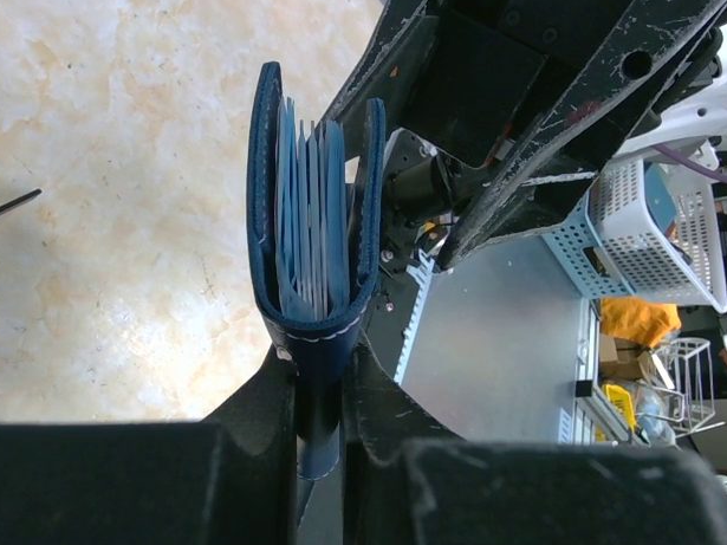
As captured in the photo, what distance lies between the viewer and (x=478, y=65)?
19.9cm

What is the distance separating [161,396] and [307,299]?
279 millimetres

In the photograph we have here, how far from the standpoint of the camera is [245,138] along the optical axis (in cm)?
44.0

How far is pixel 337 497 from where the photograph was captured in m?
0.422

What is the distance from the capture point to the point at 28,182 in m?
0.299

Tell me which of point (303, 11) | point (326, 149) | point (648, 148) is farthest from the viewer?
point (648, 148)

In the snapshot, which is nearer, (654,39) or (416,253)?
(654,39)

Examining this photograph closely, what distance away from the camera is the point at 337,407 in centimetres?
11.9

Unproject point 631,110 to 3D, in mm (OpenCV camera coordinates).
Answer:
(89, -54, 176)

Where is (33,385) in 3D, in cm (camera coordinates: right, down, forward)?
(-18.9, 6.5, 27.7)

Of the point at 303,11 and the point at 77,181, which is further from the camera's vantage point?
the point at 303,11

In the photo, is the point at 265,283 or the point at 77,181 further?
the point at 77,181

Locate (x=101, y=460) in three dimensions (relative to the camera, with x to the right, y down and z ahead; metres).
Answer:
(-0.017, 0.012, 0.032)

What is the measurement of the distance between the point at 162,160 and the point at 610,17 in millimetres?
306

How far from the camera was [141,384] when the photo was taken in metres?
0.325

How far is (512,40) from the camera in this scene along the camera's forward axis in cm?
19.0

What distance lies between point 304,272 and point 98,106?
32.2cm

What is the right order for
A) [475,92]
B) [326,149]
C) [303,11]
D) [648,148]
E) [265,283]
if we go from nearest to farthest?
1. [265,283]
2. [326,149]
3. [475,92]
4. [303,11]
5. [648,148]

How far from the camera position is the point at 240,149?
433 mm

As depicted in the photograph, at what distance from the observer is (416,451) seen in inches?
1.57

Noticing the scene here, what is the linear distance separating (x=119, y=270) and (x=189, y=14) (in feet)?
0.778

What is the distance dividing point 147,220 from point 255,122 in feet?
0.886

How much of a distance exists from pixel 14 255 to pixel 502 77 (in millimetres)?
280
